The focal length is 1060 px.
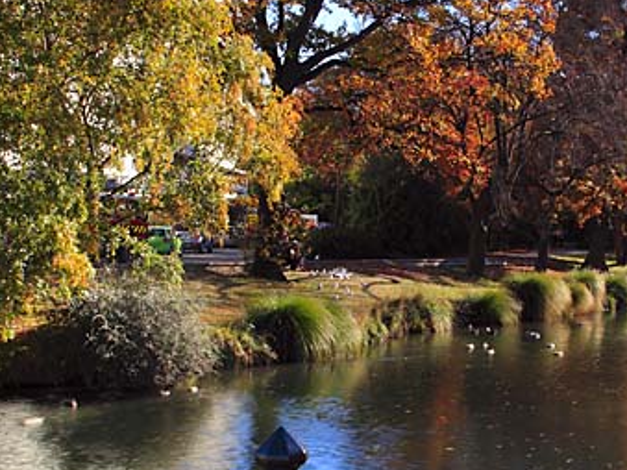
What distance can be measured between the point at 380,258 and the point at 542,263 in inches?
305

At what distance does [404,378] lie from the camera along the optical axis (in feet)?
69.5

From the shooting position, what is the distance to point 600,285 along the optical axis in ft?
120

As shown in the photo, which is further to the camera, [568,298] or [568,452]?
[568,298]

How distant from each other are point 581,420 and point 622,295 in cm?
2262

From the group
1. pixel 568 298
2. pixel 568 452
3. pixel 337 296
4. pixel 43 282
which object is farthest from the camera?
pixel 568 298

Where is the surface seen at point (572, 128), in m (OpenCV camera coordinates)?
(9.39, -3.89, 37.80)

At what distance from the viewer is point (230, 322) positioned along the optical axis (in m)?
23.3

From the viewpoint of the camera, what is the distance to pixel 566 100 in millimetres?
38053

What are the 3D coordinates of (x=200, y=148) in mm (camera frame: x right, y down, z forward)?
(-2233, -1734, 22129)

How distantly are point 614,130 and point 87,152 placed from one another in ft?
83.3

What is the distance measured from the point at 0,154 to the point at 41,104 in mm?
1069

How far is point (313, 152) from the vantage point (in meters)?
33.9

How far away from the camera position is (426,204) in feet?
155

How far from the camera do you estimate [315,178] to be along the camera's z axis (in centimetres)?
5092

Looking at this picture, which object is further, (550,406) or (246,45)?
(246,45)

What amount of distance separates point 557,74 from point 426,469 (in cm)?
2731

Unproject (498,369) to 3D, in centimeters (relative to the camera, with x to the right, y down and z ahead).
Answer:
(399, 290, 2252)

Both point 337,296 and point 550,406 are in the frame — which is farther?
point 337,296

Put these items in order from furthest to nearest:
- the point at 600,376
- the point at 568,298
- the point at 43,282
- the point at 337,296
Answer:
the point at 568,298
the point at 337,296
the point at 600,376
the point at 43,282

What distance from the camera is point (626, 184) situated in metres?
39.9

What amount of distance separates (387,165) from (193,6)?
27222mm

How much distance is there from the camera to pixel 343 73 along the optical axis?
31.5 metres
